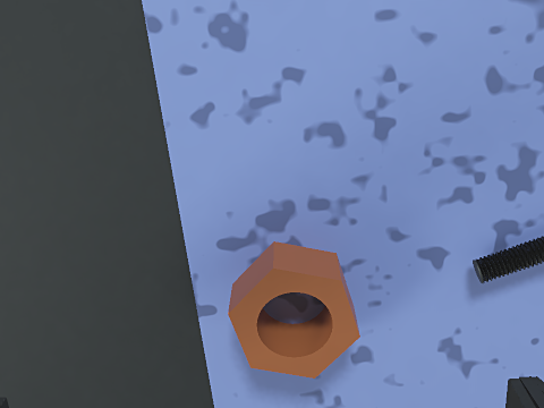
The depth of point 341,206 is 136 mm.
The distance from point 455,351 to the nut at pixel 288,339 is 43 mm.
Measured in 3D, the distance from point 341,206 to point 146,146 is 45 mm.
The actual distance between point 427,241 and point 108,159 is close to 74 mm.
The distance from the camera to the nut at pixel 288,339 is 142 mm.
